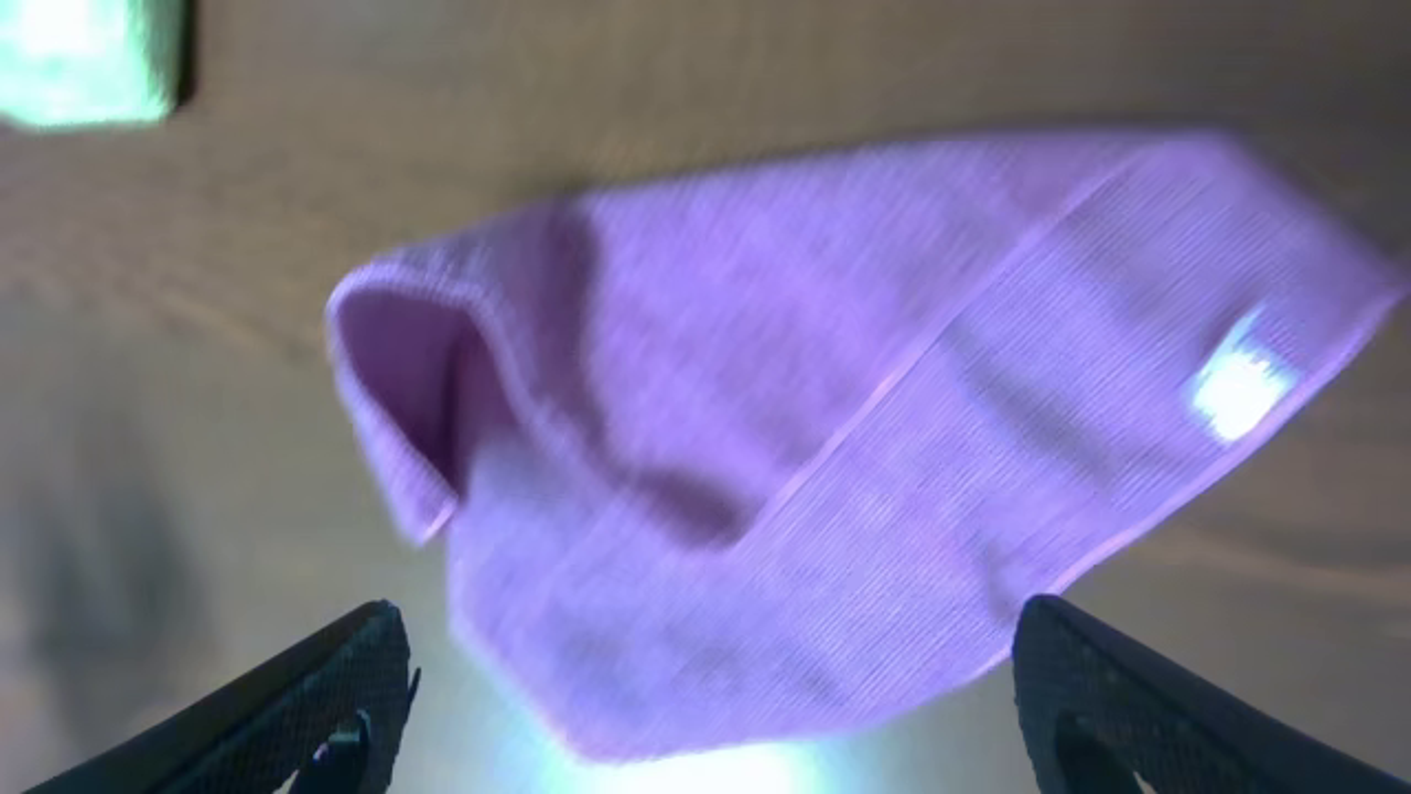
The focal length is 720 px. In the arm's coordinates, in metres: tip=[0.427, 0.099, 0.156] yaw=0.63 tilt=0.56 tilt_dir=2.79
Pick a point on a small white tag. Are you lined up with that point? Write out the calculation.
Small white tag: pixel (1242, 384)
Where the gripper would land: (857, 509)
Error right in the picture: about 0.112 m
Error up in the picture: about 0.042 m
Picture right, in the arm's axes = (cos(yaw), sin(yaw)) = (cos(0.63), sin(0.63)) = (0.808, 0.589)
Picture up, in the arm's axes = (-sin(yaw), cos(yaw)) = (-0.589, 0.808)
Move = error right * picture right + error up * picture up = 0.112 * (0.808, 0.589) + 0.042 * (-0.589, 0.808) = (0.066, 0.100) m
Target = tip + move = (0.427, 0.099) + (0.066, 0.100) = (0.493, 0.199) m
Length of the move = sqrt(0.066^2 + 0.100^2) = 0.120 m
Lined up (within 0.02 m)? 0.120 >= 0.02, so no
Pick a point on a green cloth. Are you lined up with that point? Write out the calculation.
Green cloth: pixel (91, 51)
Where the gripper would land: (857, 509)
Error right in the picture: about -0.363 m
Error up in the picture: about 0.210 m
Picture right, in the arm's axes = (cos(yaw), sin(yaw)) = (cos(0.63), sin(0.63)) = (0.808, 0.589)
Picture up, in the arm's axes = (-sin(yaw), cos(yaw)) = (-0.589, 0.808)
Move = error right * picture right + error up * picture up = -0.363 * (0.808, 0.589) + 0.210 * (-0.589, 0.808) = (-0.417, -0.044) m
Target = tip + move = (0.427, 0.099) + (-0.417, -0.044) = (0.010, 0.055) m
Length of the move = sqrt((-0.417)^2 + (-0.044)^2) = 0.419 m
Lined up (within 0.02 m)? 0.419 >= 0.02, so no
